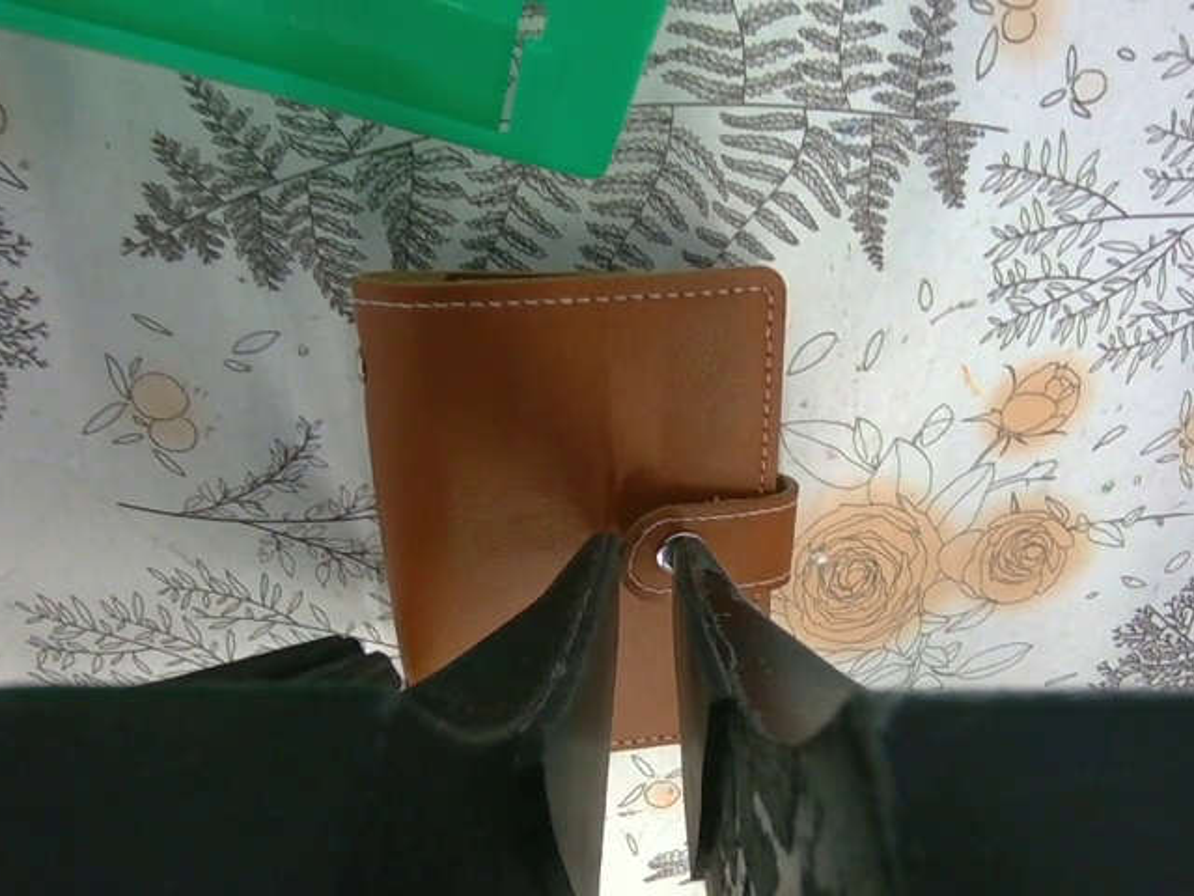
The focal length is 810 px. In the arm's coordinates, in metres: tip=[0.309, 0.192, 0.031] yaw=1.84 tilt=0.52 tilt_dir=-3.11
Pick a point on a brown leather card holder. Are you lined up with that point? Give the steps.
Brown leather card holder: at (573, 392)
Spot straight below the gripper: (640, 538)
Gap right in the image ~ -0.012 m
Gap up in the image ~ 0.029 m
Image right, in the arm's axes = (cos(yaw), sin(yaw)) = (cos(1.84), sin(1.84)) = (-0.266, 0.964)
Image up, in the arm's axes = (-sin(yaw), cos(yaw)) = (-0.964, -0.266)
Move = gap right * image right + gap up * image up = -0.012 * (-0.266, 0.964) + 0.029 * (-0.964, -0.266) = (-0.025, -0.019) m
New position = tip + move = (0.309, 0.192) + (-0.025, -0.019) = (0.284, 0.173) m
Distance to move = sqrt((-0.025)**2 + (-0.019)**2) = 0.031 m
Lined up (within 0.02 m)? 0.031 >= 0.02, so no
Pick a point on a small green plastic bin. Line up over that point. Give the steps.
Small green plastic bin: at (392, 60)
Spot straight below the gripper: (640, 538)
Gap right in the image ~ -0.033 m
Gap up in the image ~ 0.082 m
Image right, in the arm's axes = (cos(yaw), sin(yaw)) = (cos(1.84), sin(1.84)) = (-0.266, 0.964)
Image up, in the arm's axes = (-sin(yaw), cos(yaw)) = (-0.964, -0.266)
Move = gap right * image right + gap up * image up = -0.033 * (-0.266, 0.964) + 0.082 * (-0.964, -0.266) = (-0.070, -0.054) m
New position = tip + move = (0.309, 0.192) + (-0.070, -0.054) = (0.239, 0.138) m
Distance to move = sqrt((-0.070)**2 + (-0.054)**2) = 0.088 m
Lined up before moving (within 0.02 m)? 0.088 >= 0.02, so no
